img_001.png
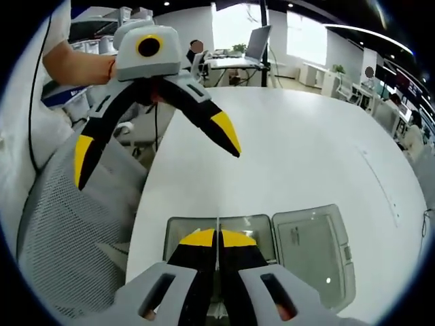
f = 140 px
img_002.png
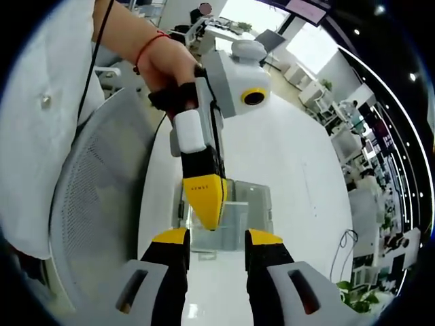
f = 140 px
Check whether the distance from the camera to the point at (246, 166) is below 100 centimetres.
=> Yep.
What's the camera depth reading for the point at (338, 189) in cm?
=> 63.9
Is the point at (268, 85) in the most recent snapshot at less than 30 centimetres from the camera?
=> Yep.
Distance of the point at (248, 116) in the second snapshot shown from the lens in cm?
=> 53.2
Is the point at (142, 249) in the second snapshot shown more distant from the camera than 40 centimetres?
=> Nope.
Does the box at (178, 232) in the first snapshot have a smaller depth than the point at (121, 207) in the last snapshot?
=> Yep.
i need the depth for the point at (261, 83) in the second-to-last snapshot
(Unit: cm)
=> 76.2
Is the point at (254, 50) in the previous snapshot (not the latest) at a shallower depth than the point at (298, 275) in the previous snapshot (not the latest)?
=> Nope.
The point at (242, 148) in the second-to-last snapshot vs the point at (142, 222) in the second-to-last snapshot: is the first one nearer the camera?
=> Nope.
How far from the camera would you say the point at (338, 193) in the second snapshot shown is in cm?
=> 62.3
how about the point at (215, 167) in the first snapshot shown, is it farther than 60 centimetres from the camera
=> Nope.
